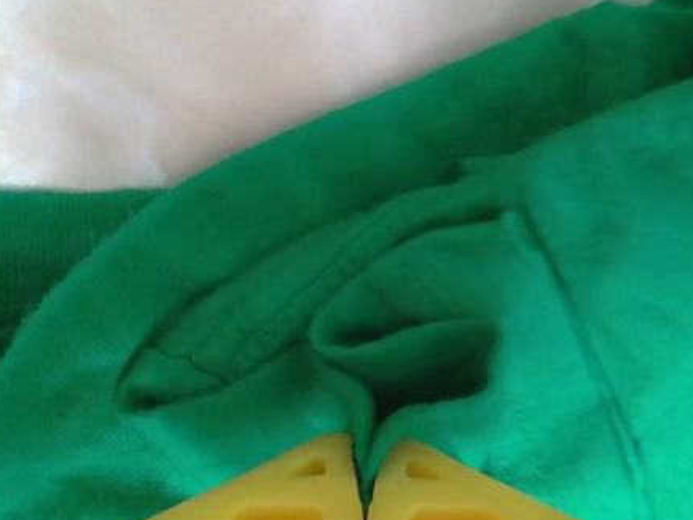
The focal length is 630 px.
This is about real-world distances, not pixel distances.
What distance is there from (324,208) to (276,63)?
23mm

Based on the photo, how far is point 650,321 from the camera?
11.9 centimetres

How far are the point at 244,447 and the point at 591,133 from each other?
76 mm

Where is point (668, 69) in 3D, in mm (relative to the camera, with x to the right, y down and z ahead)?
(55, -33, 104)

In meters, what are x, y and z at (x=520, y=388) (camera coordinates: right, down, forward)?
(0.033, 0.024, 0.119)

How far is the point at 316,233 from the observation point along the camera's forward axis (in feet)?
0.330

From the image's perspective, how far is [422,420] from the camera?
0.343 feet

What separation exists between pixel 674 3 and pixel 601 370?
0.069 metres

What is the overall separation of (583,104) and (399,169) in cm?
3.4

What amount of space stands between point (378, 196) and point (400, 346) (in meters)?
0.025

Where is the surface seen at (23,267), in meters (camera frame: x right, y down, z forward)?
(-0.049, 0.001, 0.095)

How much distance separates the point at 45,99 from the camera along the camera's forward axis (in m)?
0.087

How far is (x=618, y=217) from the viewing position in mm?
109

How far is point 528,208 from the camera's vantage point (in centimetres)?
10.5

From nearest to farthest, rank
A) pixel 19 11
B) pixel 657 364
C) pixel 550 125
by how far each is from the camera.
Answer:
1. pixel 19 11
2. pixel 550 125
3. pixel 657 364

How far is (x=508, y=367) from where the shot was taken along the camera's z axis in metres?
0.115

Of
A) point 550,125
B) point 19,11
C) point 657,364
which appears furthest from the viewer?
point 657,364

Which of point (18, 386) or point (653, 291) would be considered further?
point (653, 291)

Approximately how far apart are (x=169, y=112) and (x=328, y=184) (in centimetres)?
2.6

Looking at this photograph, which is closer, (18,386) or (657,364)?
(18,386)

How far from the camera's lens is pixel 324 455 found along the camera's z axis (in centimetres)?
8.5

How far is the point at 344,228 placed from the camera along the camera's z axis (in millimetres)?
100
